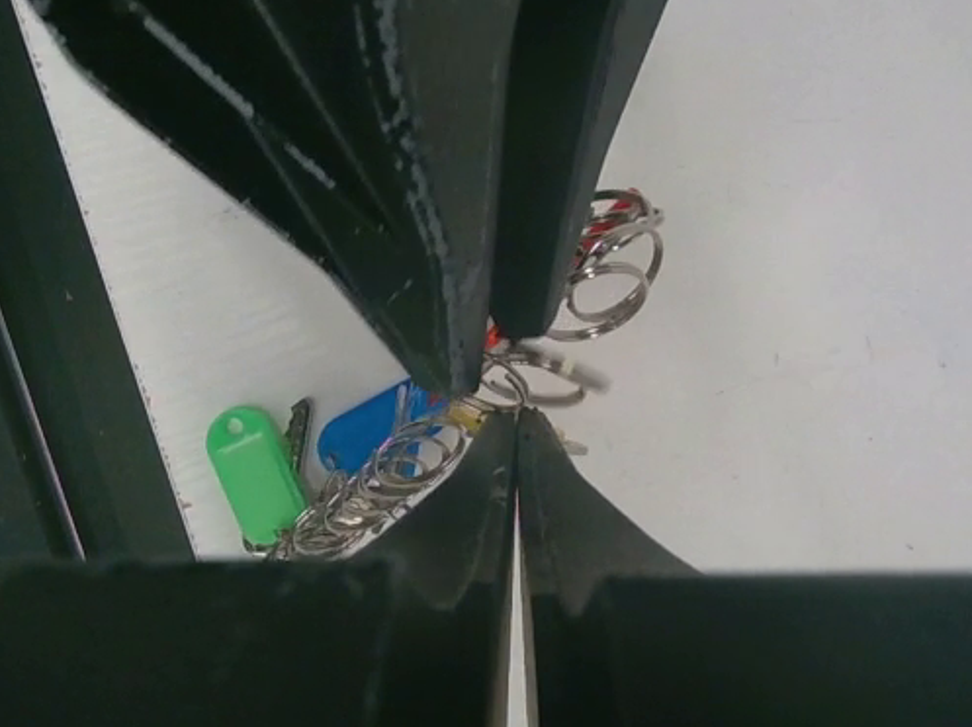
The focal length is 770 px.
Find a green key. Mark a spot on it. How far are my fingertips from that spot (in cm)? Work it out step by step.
Where the fingertips would meet: pixel (515, 428), depth ≈ 14.9 cm
Green key: pixel (249, 454), depth ≈ 24.9 cm
Forward = object depth − fingertip depth = 24.9 − 14.9 = 10.0 cm
Right of the fingertips ≈ -8.8 cm
Down from the fingertips ≈ 2.0 cm
Distance = √(forward² + right² + down²) = √(10.0² + (-8.8)² + 2.0²) = 13.5 cm
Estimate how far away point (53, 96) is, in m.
0.244
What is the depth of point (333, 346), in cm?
26.2
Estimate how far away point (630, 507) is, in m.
0.285
